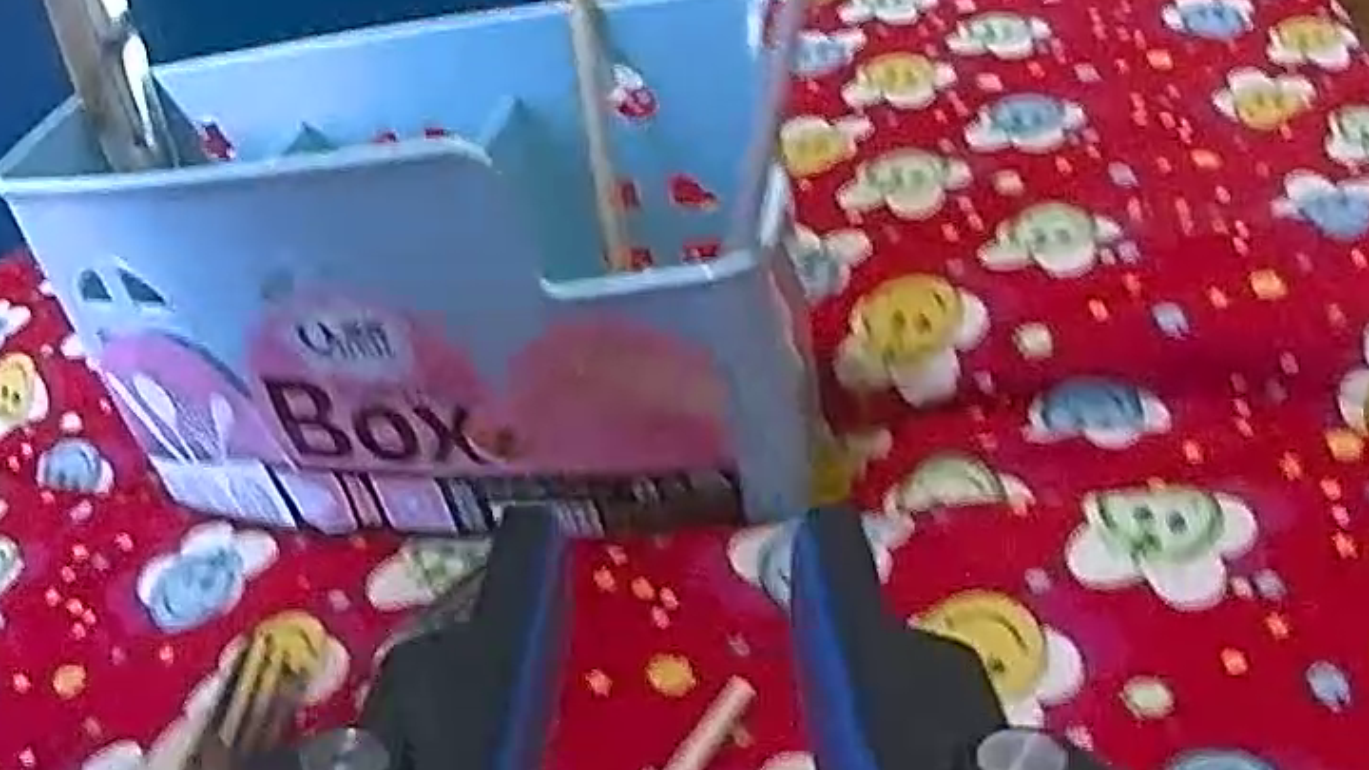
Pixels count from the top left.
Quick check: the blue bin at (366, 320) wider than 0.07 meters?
Yes
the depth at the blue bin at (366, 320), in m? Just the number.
0.246
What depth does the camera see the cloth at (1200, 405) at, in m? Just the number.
0.280
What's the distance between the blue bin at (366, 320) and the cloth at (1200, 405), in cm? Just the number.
20.8
